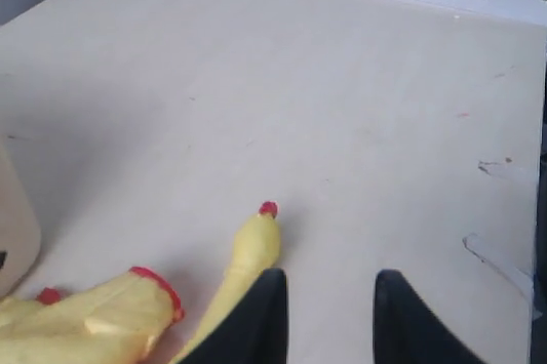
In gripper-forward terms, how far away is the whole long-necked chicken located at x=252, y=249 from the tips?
23.1cm
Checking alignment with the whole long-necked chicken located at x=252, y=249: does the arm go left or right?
left
